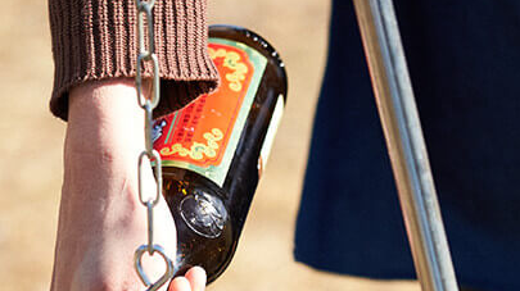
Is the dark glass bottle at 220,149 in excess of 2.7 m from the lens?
no
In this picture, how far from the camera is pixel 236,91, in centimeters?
roughly 135.4 cm
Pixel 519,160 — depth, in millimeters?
roughly 1546 mm
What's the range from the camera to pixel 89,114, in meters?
roughly 1.186 m
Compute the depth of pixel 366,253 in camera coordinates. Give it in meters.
roughly 1.624 m
